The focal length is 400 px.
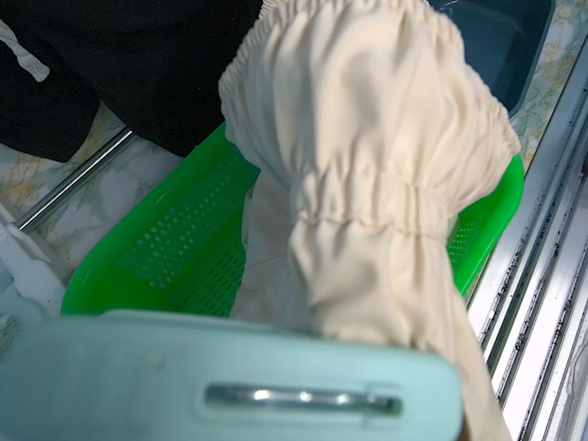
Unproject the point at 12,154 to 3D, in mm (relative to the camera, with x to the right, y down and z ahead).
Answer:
(-336, -78, 530)

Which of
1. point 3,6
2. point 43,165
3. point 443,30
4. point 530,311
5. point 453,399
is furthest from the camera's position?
point 43,165

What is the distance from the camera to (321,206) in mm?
72

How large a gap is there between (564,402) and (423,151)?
0.406 metres

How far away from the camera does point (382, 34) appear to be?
0.268ft

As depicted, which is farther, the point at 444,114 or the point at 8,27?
the point at 8,27

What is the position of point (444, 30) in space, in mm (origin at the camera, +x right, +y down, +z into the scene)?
(35, -41, 86)

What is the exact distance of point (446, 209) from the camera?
8.3 centimetres

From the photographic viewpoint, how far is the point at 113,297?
1.273 feet

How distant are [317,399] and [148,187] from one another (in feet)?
1.570

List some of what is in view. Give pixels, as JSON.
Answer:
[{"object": "mint clothespin", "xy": [224, 390]}]

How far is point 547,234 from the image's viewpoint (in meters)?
0.420

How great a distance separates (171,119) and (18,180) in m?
0.197

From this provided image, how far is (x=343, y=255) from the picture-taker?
6.9 cm

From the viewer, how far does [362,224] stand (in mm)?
70

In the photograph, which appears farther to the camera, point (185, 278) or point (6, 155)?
point (6, 155)

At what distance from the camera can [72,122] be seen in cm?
50.6

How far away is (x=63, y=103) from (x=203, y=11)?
0.219m
